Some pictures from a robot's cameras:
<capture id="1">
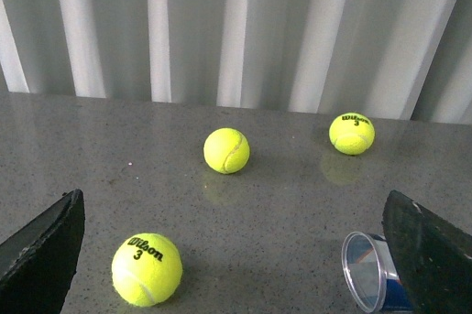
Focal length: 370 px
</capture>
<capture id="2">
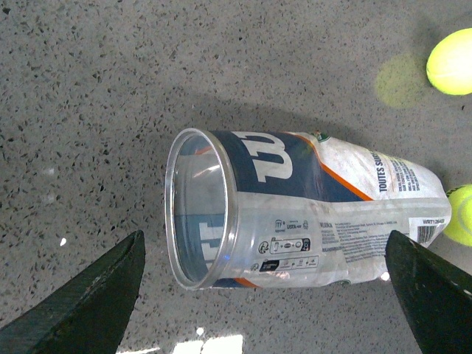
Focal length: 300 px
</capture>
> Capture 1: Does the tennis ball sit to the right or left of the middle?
left
